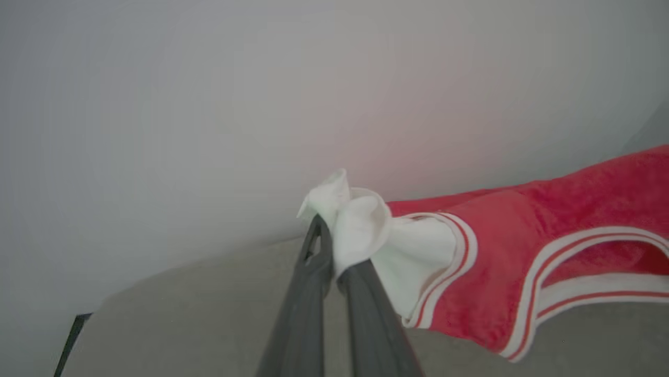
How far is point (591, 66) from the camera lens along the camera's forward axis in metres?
0.333

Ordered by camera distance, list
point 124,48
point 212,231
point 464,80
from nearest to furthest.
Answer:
1. point 124,48
2. point 464,80
3. point 212,231

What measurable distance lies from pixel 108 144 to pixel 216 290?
8.84 inches

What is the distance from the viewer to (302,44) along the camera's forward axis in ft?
0.879

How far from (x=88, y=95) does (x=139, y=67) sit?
7.2 centimetres

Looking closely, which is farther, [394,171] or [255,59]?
[394,171]

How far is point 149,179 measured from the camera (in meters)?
0.356

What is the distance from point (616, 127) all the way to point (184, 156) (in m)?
0.692

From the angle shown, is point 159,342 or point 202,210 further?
point 202,210

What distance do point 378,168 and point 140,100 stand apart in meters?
0.316

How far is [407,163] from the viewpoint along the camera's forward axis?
1.325 feet

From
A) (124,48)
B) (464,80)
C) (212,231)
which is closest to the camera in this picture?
(124,48)

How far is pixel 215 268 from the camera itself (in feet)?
1.081

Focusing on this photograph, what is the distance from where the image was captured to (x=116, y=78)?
0.260 metres

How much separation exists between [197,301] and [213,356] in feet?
0.228

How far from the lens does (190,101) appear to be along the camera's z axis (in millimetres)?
289

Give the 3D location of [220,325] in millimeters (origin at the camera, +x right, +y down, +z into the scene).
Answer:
(-122, 156, 273)

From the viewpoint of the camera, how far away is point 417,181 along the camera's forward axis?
0.436 metres

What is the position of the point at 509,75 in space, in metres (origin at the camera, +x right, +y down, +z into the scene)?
(0.227, -0.137, 0.328)

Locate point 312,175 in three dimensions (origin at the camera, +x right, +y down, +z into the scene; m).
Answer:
(-0.032, -0.008, 0.392)

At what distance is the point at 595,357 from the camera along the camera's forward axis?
214 mm

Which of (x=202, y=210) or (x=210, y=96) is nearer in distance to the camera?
(x=210, y=96)

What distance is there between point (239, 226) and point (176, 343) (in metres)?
0.200
